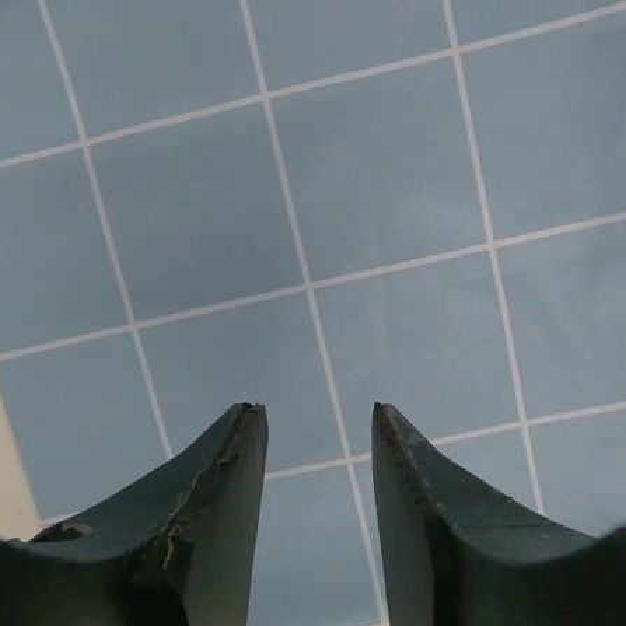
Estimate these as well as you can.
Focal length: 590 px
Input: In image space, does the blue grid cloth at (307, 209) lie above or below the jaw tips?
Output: In the image, the blue grid cloth at (307, 209) is above the jaw tips.
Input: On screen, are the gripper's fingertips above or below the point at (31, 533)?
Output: In the picture, the gripper's fingertips are above the point at (31, 533).
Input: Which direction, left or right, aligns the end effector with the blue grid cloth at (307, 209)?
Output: Hmm, left.
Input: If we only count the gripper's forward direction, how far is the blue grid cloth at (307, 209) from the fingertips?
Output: 12.6 cm ahead.
